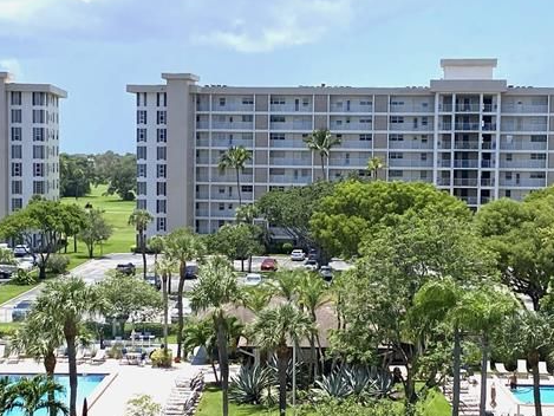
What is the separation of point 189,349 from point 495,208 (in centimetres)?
2099

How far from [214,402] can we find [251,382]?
2.00 m

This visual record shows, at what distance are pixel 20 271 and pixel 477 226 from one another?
1583 inches

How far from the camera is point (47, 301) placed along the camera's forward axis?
28369mm

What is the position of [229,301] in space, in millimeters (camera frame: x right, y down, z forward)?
(-1584, 3158, 31349)

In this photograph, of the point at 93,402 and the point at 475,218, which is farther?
the point at 475,218

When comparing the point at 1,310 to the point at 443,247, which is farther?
the point at 1,310

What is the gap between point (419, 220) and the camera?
42.4m

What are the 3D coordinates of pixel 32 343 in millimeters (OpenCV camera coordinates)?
(-8205, 4550, 31537)

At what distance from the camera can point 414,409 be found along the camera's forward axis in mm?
23206

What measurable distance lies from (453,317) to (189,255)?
25275 mm

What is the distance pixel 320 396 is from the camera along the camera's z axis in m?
38.6

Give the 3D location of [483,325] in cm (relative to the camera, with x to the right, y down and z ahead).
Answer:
(601, 342, 2684)

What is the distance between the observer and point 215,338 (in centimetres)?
4317

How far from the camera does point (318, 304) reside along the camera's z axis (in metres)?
41.0

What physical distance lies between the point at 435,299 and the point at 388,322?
6474mm

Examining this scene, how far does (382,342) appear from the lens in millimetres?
39556

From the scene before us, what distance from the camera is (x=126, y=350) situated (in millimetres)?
53650

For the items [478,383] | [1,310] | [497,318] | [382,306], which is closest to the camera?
[497,318]

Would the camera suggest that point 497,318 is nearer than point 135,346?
Yes

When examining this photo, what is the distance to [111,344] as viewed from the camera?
55.1 metres

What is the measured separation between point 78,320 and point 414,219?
19012mm

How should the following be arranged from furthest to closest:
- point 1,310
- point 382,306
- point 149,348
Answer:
point 1,310, point 149,348, point 382,306
